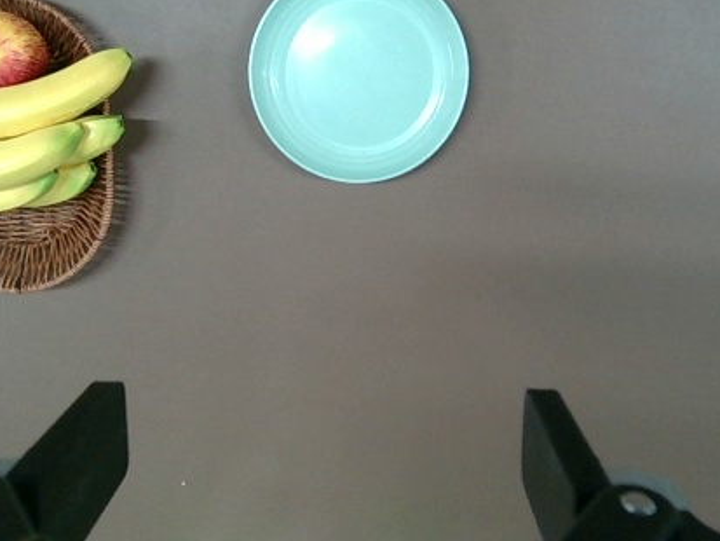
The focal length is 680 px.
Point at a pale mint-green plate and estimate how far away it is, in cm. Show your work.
Location: (358, 74)
Edges: (248, 73), (469, 73)
Size in pixels = 469 - 248 = 221 px
True size ~ 20.1 cm
Depth = focal length * true size / size in pixels = 680 * 20.1 / 221 = 61.8 cm
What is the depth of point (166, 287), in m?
0.67
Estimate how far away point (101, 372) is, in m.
0.68
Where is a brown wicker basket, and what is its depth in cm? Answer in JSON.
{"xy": [14, 252], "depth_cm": 65.3}
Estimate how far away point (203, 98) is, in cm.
64.0
